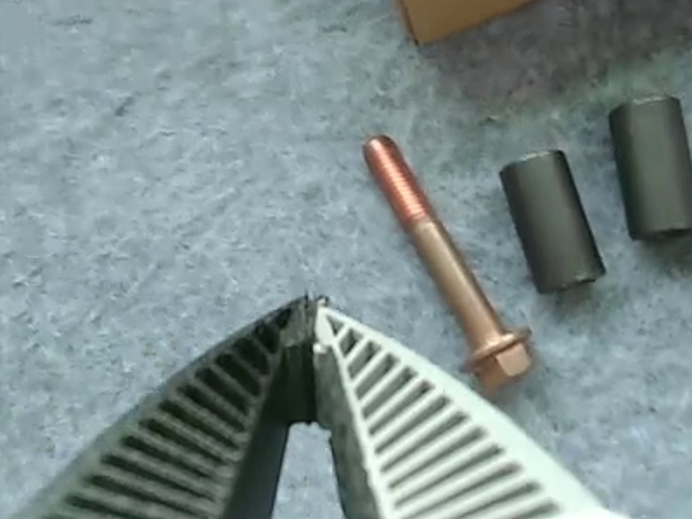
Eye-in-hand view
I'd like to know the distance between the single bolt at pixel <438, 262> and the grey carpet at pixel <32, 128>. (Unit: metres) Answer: 0.138 metres.
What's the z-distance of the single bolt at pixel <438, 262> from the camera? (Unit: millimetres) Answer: 203 millimetres.
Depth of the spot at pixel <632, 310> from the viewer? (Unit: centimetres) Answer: 20.0 centimetres.
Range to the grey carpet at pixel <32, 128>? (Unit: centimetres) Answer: 24.8 centimetres.
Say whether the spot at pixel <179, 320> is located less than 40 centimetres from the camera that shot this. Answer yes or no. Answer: Yes.
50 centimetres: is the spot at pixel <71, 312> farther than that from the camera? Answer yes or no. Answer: No.
